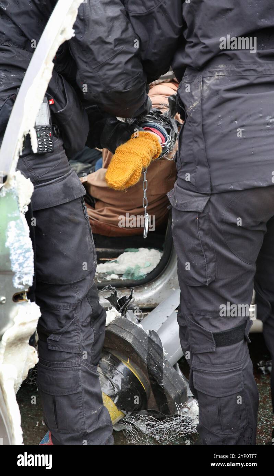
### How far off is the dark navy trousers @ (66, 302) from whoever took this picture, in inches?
74.3 inches

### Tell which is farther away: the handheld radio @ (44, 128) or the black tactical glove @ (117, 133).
the black tactical glove

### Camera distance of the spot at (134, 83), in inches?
75.0 inches

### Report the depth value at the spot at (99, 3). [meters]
1.805 meters

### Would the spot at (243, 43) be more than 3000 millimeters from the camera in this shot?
no

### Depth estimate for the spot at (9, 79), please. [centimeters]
181.0 centimeters

